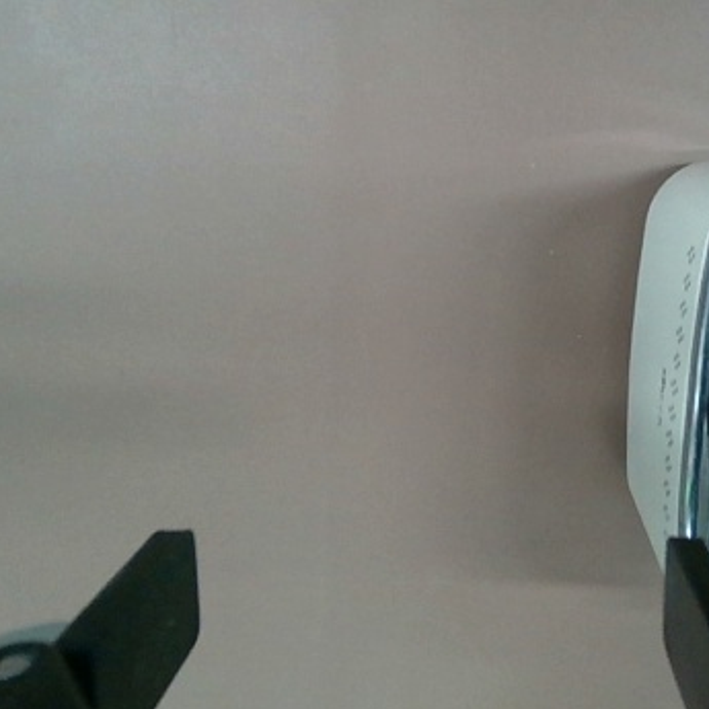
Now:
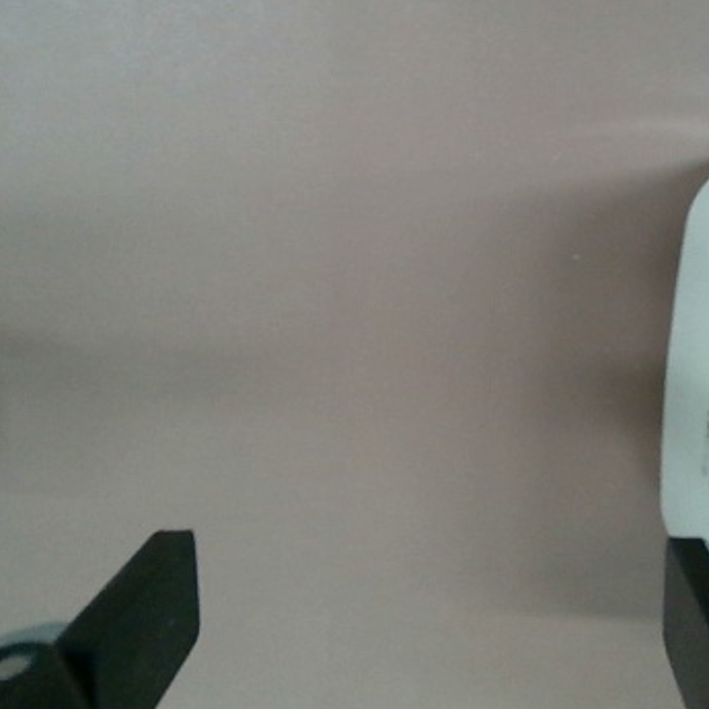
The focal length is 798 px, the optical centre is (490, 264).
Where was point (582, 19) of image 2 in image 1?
[556, 46]
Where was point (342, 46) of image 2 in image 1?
[349, 67]
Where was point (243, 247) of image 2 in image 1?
[258, 242]
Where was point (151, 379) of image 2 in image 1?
[171, 361]
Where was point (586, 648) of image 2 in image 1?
[562, 613]
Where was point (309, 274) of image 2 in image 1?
[316, 266]
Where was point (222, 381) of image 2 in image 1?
[236, 363]
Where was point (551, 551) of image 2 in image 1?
[530, 521]
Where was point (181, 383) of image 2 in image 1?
[198, 365]
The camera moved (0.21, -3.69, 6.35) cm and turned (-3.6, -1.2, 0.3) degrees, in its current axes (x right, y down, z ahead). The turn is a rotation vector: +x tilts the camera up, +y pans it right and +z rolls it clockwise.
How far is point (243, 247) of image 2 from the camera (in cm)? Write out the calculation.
Same point in image 1: (258, 242)
Lens distortion: small
With the camera's turn undone = (258, 242) rotated by (3.6, 1.2, -0.3) degrees = (275, 193)
Disparity in y = 193 - 247 = -54 px
Pixels from centre = 193 - 264 = -71 px
Depth = (focal length * move down - pixels from centre * move ahead) / disparity = (798 * (-3.69) - (-71) * 6.35) / (-54) = (-2944.62 - (-450.85)) / (-54) = -2493.77 / (-54) = 46.2 cm
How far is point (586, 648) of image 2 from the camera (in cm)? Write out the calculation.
Same point in image 1: (562, 613)
Lens distortion: small
With the camera's turn undone = (562, 613) rotated by (3.6, 1.2, -0.3) degrees = (579, 555)
Disparity in y = 555 - 648 = -93 px
Pixels from centre = 555 - 264 = 291 px
Depth = (focal length * move down - pixels from centre * move ahead) / disparity = (798 * (-3.69) - 291 * 6.35) / (-93) = (-2944.62 - 1847.85) / (-93) = -4792.47 / (-93) = 51.5 cm
